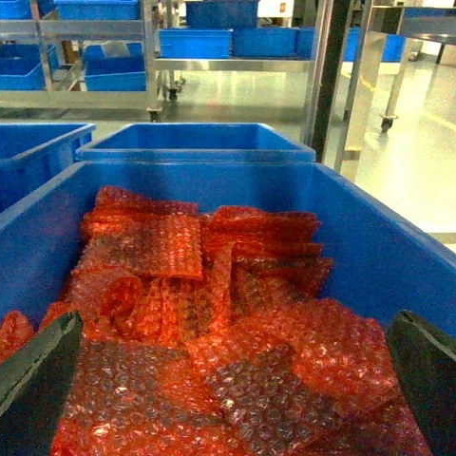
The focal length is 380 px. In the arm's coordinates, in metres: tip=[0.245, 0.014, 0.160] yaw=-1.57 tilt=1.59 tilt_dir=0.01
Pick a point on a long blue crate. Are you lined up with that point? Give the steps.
Long blue crate: pixel (394, 247)
Going straight down, the gripper lands: below the picture
Offset right in the picture ≈ 0.149 m
Offset up in the picture ≈ 0.194 m
Picture right, in the arm's axes = (cos(yaw), sin(yaw)) = (cos(-1.57), sin(-1.57)) = (0.001, -1.000)
Picture up, in the arm's axes = (-sin(yaw), cos(yaw)) = (1.000, 0.001)
Move = offset right · picture right + offset up · picture up = 0.149 · (0.001, -1.000) + 0.194 · (1.000, 0.001) = (0.194, -0.149) m
Goal = tip + move = (0.245, 0.014) + (0.194, -0.149) = (0.439, -0.135) m
Length of the move = √(0.194² + (-0.149)²) = 0.245 m
Lined up (within 0.02 m)? 0.245 ≥ 0.02, so no
